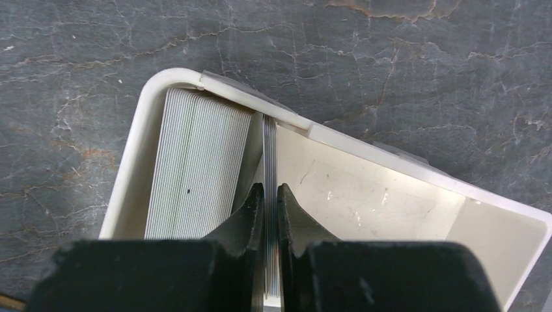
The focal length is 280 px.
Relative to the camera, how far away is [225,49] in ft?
0.544

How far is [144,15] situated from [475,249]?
0.290 m

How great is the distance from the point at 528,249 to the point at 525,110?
0.122m

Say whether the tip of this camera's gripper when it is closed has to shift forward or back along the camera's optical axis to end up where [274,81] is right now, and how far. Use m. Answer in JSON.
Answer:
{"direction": "forward", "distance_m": 0.029}

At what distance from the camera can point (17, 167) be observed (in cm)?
15.3

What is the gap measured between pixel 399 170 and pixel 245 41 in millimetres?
114

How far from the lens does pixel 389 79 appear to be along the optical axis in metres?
0.200

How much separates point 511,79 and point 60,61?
32.0 centimetres

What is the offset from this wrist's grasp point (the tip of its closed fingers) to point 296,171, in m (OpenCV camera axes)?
(0.017, -0.007, 0.044)

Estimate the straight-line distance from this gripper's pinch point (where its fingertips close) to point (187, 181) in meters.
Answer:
0.044

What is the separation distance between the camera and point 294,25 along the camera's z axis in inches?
6.80

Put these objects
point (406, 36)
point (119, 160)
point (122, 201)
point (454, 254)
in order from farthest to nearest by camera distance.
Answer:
point (406, 36) → point (119, 160) → point (122, 201) → point (454, 254)

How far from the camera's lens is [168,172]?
123mm

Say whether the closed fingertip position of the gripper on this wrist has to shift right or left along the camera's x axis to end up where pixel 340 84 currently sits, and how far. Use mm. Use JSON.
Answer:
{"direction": "right", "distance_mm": 46}

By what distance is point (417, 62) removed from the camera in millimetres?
202

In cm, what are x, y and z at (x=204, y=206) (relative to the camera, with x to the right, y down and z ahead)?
(-3.3, 2.3, 13.2)

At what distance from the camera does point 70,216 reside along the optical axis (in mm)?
167

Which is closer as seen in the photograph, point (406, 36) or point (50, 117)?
point (50, 117)

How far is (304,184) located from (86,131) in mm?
137

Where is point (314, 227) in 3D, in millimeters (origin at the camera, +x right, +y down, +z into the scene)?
(12, 22, 87)

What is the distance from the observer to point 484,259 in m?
0.221

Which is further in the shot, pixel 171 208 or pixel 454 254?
pixel 171 208

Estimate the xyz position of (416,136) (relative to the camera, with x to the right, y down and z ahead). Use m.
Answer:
(0.111, -0.016, 0.219)

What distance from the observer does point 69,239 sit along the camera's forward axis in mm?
170

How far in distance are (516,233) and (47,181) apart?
311mm

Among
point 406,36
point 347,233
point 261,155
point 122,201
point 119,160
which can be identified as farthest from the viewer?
point 347,233

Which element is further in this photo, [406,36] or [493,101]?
[493,101]
